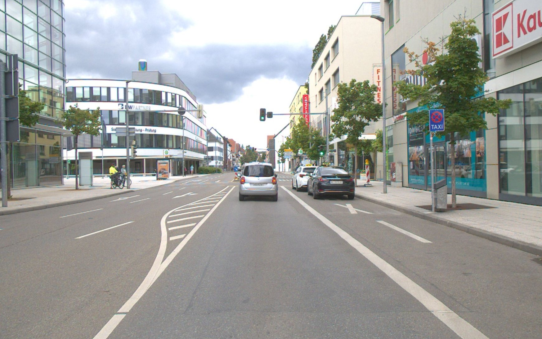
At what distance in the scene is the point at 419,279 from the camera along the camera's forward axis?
6.60 m

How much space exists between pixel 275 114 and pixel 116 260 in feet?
118

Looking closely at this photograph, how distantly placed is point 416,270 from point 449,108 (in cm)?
1006

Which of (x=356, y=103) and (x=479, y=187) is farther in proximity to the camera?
(x=356, y=103)

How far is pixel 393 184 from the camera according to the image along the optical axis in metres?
30.2

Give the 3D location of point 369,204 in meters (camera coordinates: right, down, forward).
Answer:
(3.84, 1.30, 19.45)

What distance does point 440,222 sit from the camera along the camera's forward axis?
13260 mm

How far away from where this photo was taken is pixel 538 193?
56.6ft

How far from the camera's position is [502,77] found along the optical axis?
685 inches

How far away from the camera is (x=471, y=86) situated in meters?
16.2

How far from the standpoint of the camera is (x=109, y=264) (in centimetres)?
748

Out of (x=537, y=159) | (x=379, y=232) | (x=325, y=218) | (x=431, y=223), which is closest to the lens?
(x=379, y=232)

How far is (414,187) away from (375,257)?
67.3 ft

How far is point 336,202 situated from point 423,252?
11800 mm

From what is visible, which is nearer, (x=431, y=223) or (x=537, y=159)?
(x=431, y=223)

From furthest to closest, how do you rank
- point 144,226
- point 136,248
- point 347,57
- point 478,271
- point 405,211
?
point 347,57, point 405,211, point 144,226, point 136,248, point 478,271

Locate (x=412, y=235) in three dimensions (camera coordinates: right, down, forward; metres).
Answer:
(3.07, 1.36, 10.88)

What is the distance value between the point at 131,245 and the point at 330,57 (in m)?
51.0

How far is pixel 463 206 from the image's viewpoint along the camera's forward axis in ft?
53.2

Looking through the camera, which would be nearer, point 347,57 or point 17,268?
point 17,268

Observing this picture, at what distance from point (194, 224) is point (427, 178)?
53.5ft

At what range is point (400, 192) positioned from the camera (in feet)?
80.3

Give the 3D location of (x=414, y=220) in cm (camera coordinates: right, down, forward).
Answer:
(399, 134, 1398)
